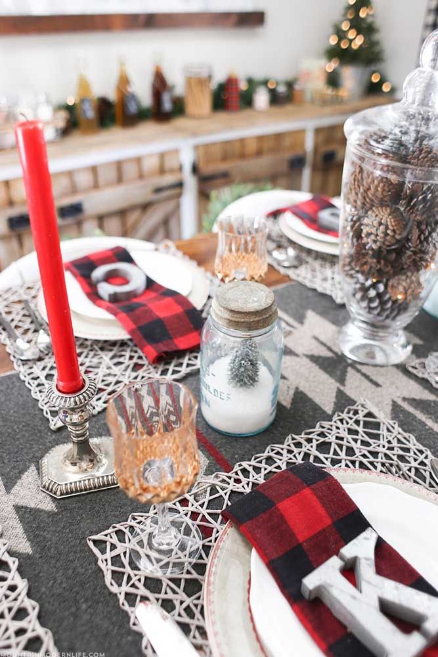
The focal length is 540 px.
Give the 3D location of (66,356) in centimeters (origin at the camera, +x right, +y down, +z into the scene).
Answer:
(-14, 3, 51)

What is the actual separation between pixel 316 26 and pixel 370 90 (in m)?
0.41

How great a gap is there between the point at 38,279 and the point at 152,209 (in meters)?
1.14

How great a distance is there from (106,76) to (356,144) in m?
1.73

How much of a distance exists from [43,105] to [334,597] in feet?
5.95

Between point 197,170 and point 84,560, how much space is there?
1.81 meters

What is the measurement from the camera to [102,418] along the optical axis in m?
0.67

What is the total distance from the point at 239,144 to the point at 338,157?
62cm

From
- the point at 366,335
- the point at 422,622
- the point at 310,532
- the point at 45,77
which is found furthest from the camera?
the point at 45,77

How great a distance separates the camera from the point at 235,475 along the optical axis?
59 centimetres

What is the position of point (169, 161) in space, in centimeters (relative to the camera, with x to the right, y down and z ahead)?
(-19, -63, 204)

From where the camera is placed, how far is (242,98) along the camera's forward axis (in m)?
2.37

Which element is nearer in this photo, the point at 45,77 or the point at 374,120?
the point at 374,120

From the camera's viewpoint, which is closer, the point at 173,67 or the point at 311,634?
the point at 311,634

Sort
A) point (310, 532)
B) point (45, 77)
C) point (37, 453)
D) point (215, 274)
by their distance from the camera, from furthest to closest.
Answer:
point (45, 77)
point (215, 274)
point (37, 453)
point (310, 532)

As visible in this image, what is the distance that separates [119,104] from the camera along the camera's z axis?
6.61ft

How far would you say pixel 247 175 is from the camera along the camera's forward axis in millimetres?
2262

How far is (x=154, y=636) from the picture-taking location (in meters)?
0.43

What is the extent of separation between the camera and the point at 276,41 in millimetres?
2514

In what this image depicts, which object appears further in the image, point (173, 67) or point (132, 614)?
point (173, 67)

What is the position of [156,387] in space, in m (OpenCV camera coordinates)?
(-0.06, 0.06, 0.53)

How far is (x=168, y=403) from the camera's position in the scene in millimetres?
533

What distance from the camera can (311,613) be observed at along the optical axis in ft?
1.36
